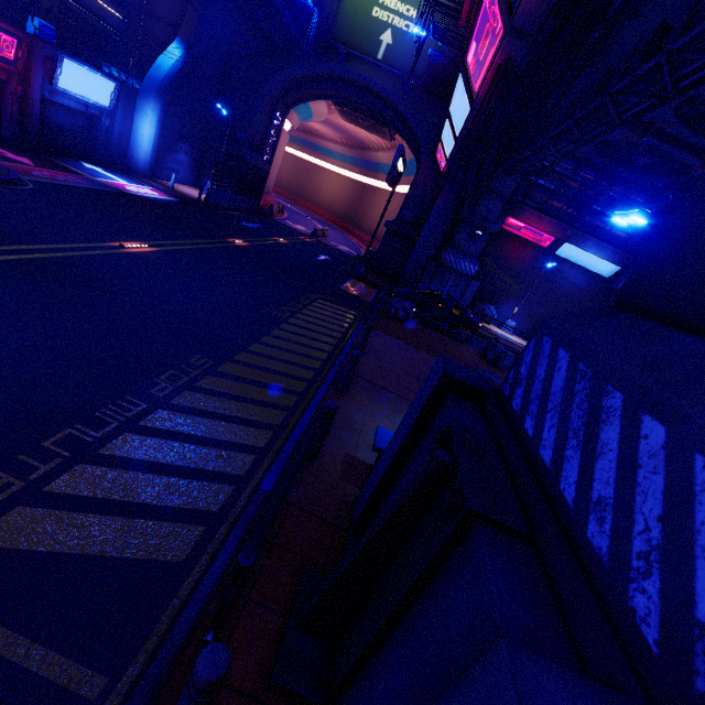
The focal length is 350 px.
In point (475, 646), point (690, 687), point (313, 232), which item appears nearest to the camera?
point (690, 687)

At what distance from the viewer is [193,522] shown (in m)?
4.31

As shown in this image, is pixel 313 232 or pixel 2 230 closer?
pixel 2 230

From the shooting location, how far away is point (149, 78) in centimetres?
2136

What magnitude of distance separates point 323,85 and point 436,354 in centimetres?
2552

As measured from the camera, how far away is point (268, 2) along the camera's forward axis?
21.2 meters

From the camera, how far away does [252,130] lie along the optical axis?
27594 mm

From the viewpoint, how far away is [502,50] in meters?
8.26

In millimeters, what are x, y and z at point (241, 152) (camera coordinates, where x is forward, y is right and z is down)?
(27250, -8558, -15456)

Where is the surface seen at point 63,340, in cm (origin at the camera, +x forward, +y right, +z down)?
(623, -511, -20)

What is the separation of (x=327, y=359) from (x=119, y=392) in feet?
17.8

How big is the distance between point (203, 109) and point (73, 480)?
98.4 feet

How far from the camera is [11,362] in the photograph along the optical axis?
17.5 ft

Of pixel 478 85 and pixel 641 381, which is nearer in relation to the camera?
pixel 641 381

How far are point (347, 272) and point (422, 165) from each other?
1044 cm

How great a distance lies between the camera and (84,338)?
21.4 ft

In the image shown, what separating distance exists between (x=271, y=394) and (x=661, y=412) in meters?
6.51

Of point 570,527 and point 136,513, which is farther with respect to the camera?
point 136,513

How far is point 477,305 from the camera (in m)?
28.0

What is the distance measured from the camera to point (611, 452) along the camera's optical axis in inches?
81.0

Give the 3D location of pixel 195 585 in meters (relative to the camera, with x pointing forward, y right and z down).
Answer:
(3.72, -1.66, 2.46)

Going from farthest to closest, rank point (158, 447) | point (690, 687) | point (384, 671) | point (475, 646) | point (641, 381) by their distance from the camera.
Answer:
point (158, 447), point (384, 671), point (641, 381), point (475, 646), point (690, 687)

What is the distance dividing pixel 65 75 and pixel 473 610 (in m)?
26.7
